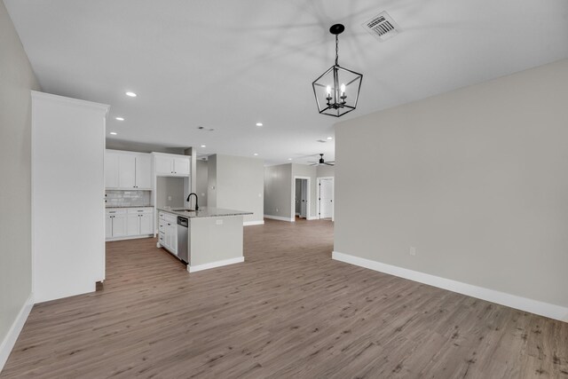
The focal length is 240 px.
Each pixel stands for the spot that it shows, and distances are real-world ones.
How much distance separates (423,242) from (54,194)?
495 centimetres

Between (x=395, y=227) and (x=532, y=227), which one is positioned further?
(x=395, y=227)

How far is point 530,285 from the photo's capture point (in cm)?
277

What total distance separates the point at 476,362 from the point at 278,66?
3.32 metres

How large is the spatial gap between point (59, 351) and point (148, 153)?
19.4 ft

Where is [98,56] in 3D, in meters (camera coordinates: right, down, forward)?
(-1.97, -1.41, 2.58)

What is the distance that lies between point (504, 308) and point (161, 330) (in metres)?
3.80

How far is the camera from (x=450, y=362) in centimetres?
196

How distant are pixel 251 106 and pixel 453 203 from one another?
3.33m

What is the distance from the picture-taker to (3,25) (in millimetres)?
1887

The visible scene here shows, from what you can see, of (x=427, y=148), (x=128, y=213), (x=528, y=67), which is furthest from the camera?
(x=128, y=213)

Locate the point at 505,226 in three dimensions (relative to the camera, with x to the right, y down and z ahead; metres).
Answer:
(2.67, 0.45, 2.94)

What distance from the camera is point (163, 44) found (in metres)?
2.37

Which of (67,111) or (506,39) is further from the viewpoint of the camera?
(67,111)

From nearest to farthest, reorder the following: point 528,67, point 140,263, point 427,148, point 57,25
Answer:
point 57,25 < point 528,67 < point 427,148 < point 140,263

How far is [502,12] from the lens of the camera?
1907mm

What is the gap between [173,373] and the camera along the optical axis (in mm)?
1791

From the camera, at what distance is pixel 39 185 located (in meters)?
2.84

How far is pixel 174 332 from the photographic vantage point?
231cm

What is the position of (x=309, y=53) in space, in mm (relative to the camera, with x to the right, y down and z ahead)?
(260, -1398, 2506)

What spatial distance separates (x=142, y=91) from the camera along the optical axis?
11.3 ft

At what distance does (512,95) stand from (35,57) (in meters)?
5.40

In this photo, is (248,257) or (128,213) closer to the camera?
(248,257)
